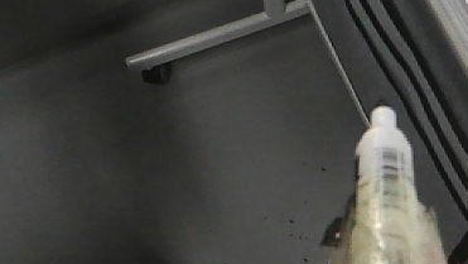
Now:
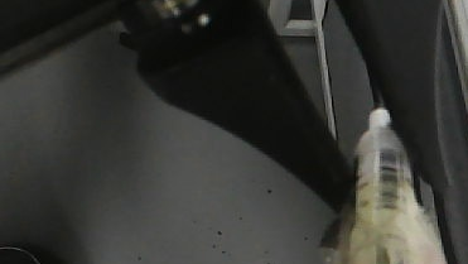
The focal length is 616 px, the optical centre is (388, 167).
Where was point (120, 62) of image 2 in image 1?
[151, 98]
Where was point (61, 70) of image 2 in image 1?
[103, 122]
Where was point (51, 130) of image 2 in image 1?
[113, 179]
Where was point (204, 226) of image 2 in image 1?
[276, 220]
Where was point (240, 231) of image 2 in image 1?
[308, 214]
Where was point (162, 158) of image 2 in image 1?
[217, 171]
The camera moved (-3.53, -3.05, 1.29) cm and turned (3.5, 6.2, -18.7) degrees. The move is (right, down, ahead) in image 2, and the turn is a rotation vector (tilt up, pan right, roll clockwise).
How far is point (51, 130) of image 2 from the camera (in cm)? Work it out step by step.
Match in image 1: (113, 179)
Lens distortion: small
With the camera's turn undone = (113, 179) rotated by (-3.5, -6.2, 18.7) degrees = (36, 113)
Parallax in y = 113 - 130 = -17 px
Pixels from centre = 113 - 167 = -54 px
Depth = (focal length × move down - pixels from centre × move ahead) / parallax = (616 × (-3.05) - (-54) × 1.29) / (-17) = (-1878.8 - (-69.66)) / (-17) = -1809.14 / (-17) = 106.4 cm
